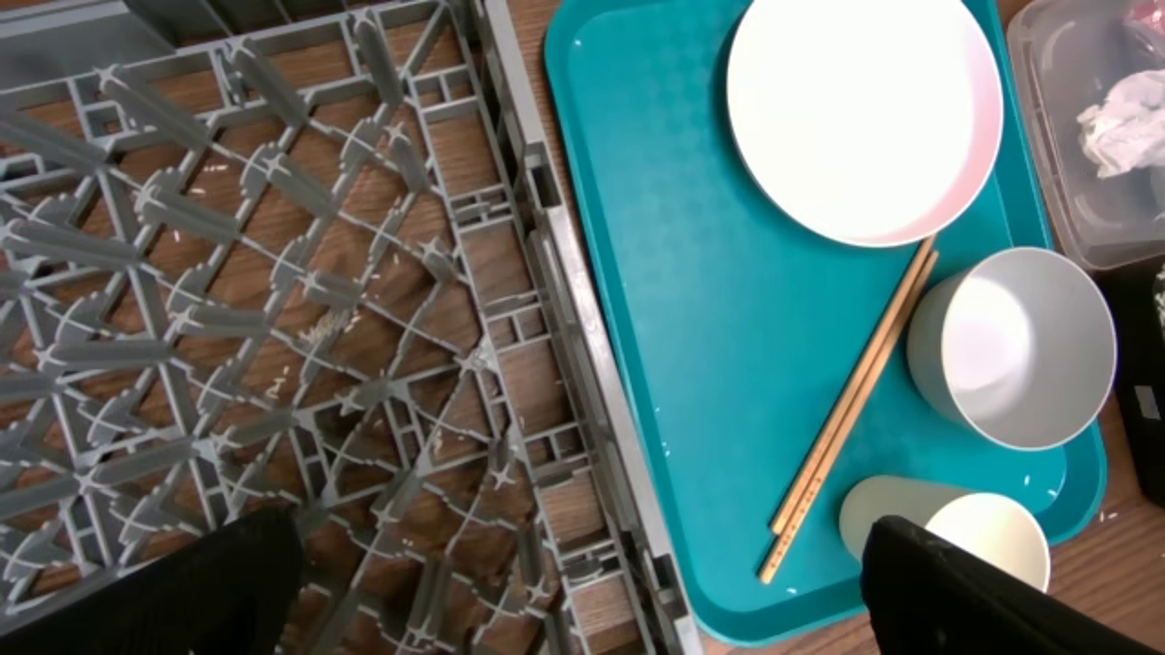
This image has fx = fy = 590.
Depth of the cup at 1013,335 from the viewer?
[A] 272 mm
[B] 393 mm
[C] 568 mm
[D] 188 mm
[B]
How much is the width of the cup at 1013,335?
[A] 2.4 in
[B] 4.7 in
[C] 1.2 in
[B]
